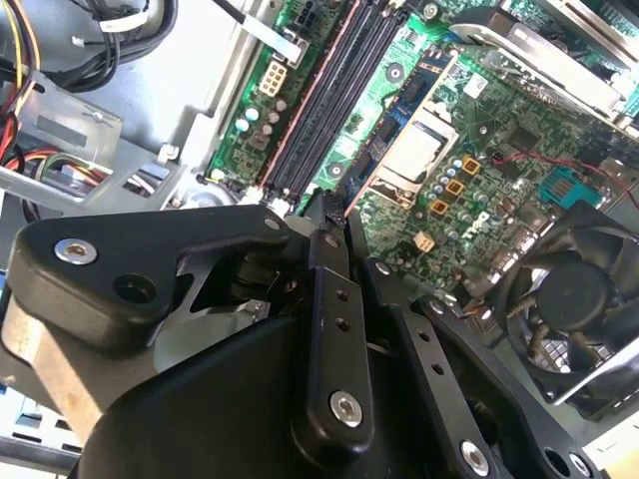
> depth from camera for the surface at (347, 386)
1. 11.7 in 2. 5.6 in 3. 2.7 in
3
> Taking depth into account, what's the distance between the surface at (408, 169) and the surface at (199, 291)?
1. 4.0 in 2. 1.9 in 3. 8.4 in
3
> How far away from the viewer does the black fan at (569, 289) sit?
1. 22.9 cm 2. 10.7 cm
1
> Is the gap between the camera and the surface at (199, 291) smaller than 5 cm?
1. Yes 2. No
2
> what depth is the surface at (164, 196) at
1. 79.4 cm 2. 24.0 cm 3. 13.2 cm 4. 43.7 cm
2
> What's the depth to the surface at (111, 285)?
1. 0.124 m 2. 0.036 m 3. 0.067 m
3
